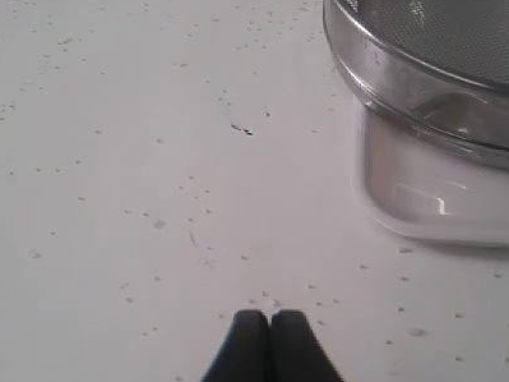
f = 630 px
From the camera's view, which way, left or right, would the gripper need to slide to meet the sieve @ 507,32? right
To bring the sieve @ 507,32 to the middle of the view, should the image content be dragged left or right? left
